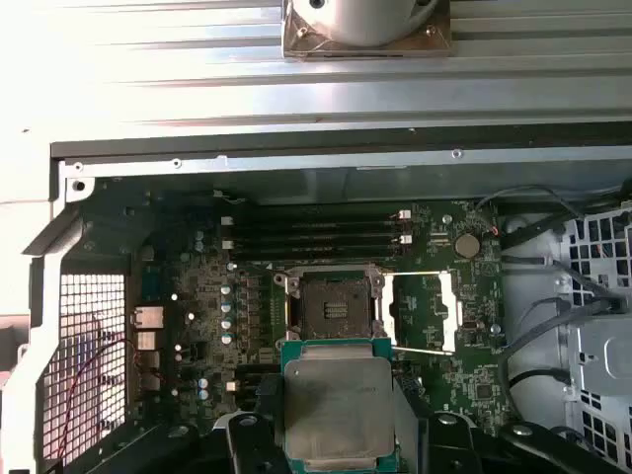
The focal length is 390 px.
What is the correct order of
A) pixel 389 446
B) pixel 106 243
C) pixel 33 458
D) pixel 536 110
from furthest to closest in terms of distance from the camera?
pixel 536 110 → pixel 106 243 → pixel 33 458 → pixel 389 446

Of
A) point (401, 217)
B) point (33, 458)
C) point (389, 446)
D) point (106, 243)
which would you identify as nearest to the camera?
point (389, 446)

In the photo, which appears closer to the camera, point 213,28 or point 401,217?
point 401,217

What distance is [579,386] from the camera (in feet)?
0.820

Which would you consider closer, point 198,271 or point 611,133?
point 611,133

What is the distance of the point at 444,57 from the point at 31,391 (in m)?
0.407

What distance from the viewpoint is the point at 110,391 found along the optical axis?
10.84 inches

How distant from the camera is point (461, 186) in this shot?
0.953ft

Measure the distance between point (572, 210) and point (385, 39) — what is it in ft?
0.727

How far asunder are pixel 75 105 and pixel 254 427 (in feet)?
1.278

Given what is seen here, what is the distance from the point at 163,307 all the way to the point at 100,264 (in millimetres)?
62

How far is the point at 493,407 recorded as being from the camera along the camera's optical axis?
324mm

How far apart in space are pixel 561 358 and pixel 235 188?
311mm

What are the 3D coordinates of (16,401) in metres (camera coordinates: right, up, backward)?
(-0.148, -0.079, -0.192)

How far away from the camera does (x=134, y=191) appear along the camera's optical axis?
0.257 m

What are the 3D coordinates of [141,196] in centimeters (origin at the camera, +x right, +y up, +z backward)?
(-11.8, 3.1, -26.8)

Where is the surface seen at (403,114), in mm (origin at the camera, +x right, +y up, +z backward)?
(84, 120, -367)

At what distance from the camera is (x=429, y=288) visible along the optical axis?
0.333m

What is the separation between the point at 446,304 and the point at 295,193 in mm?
155

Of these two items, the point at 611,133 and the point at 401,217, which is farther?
the point at 401,217

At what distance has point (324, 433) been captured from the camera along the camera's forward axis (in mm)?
154

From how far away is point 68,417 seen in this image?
22.6cm

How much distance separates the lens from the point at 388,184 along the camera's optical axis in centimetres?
27.9
